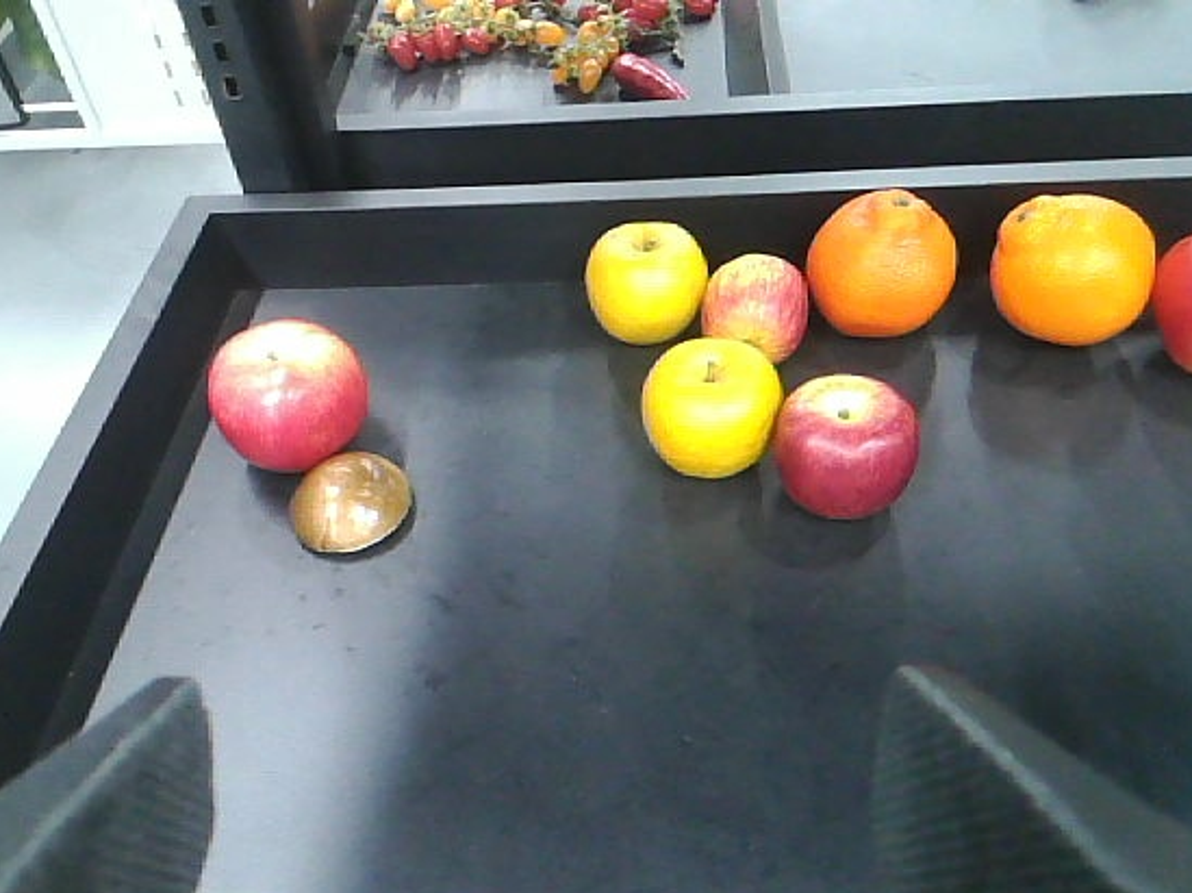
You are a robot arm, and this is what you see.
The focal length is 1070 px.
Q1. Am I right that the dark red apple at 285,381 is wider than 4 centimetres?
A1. yep

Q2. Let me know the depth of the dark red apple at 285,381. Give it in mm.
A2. about 620 millimetres

